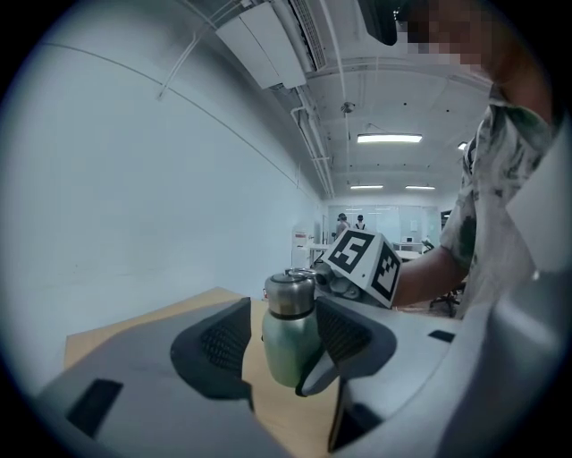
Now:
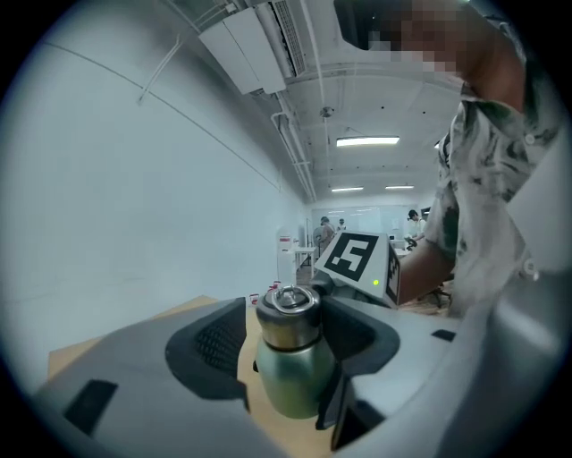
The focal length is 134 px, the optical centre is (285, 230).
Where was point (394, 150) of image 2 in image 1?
[416, 149]
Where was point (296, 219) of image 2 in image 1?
[312, 215]
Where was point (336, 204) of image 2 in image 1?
[354, 201]
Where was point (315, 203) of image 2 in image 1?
[332, 200]
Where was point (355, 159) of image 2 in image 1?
[375, 156]
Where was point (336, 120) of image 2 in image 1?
[357, 115]
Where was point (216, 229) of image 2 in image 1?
[234, 223]
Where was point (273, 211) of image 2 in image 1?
[290, 206]
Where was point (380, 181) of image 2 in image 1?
[400, 180]
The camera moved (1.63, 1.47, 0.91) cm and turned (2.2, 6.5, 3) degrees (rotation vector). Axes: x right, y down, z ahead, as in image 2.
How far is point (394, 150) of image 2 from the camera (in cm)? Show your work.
Same point in image 1: (416, 149)
Lens distortion: too large to triangulate
Depth by eye ~ 333.6 cm
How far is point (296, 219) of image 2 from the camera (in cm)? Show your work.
Same point in image 1: (312, 215)
Lens distortion: small
Without the rotation = (312, 215) rotated by (-2.2, -6.5, -3) degrees = (296, 219)
Parallax in x = 296 - 296 = 0 px, too small to triangulate
Depth by eye ~ 444.3 cm
